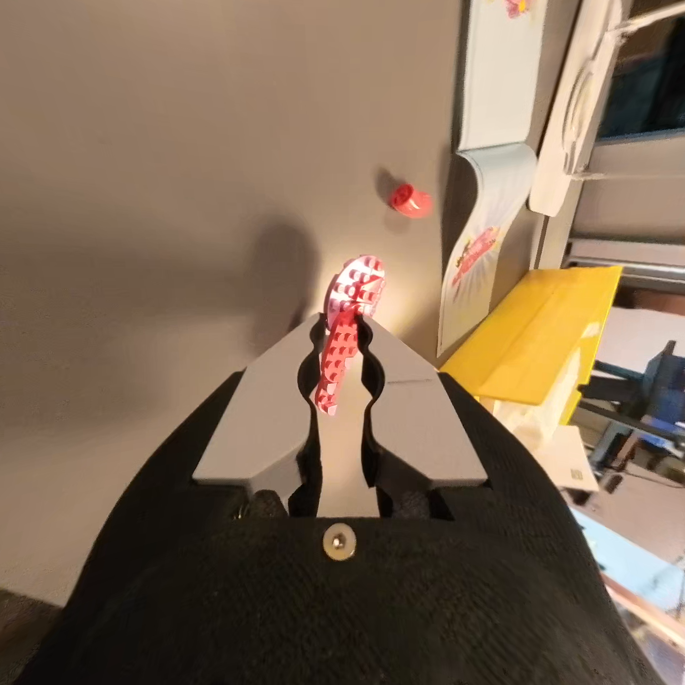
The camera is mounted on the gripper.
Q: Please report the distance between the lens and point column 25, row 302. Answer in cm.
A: 8.7
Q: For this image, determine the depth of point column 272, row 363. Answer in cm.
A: 10.0
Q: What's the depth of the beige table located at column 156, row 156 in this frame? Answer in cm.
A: 9.7
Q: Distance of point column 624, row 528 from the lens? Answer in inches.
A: 166.1
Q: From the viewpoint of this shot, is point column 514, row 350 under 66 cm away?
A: yes
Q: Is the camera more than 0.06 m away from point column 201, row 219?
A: yes
